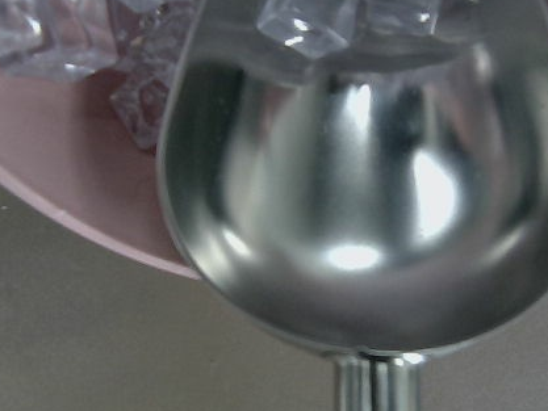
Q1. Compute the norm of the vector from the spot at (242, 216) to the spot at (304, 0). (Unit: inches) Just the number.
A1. 2.1

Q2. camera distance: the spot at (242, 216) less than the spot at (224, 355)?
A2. Yes.

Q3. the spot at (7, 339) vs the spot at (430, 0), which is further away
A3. spot at (7, 339)

